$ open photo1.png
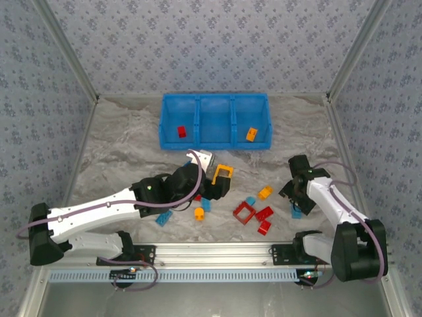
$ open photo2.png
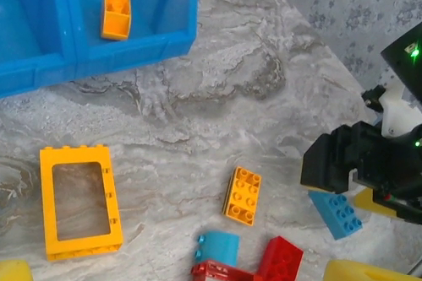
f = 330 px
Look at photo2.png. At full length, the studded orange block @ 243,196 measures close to 6.0 cm.
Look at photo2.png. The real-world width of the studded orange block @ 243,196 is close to 3.6 cm.
